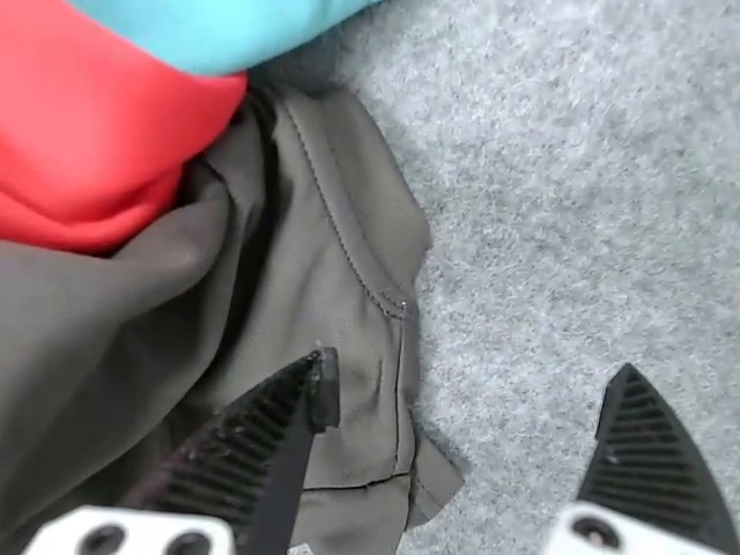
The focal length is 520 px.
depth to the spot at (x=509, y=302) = 163 mm
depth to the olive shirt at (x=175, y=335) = 121 mm
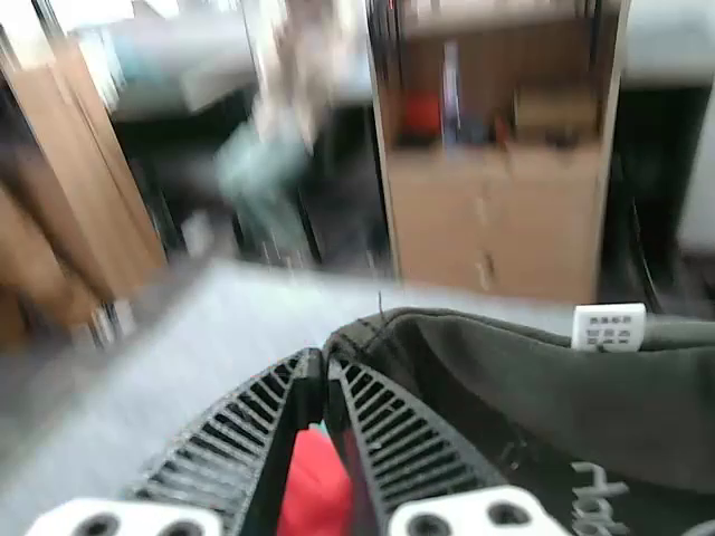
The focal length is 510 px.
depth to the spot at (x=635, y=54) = 1356 mm
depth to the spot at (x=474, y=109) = 1446 mm
